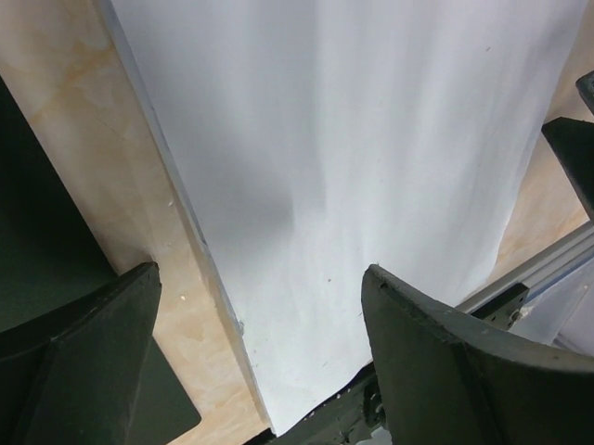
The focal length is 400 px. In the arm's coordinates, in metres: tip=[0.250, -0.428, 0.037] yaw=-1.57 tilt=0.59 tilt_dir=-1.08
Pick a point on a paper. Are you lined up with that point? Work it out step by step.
Paper: pixel (346, 113)
Where the gripper would land: (230, 244)
Error right in the image ~ 0.051 m
Error up in the image ~ 0.047 m
Image right, in the arm's axes = (cos(yaw), sin(yaw)) = (cos(-1.57), sin(-1.57)) = (0.001, -1.000)
Image up, in the arm's axes = (-sin(yaw), cos(yaw)) = (1.000, 0.001)
Move = error right * image right + error up * image up = 0.051 * (0.001, -1.000) + 0.047 * (1.000, 0.001) = (0.047, -0.051) m
Goal = tip + move = (0.250, -0.428) + (0.047, -0.051) = (0.297, -0.479) m
Length of the move = sqrt(0.047**2 + (-0.051)**2) = 0.069 m
Lined up (within 0.02 m)? 0.069 >= 0.02, so no
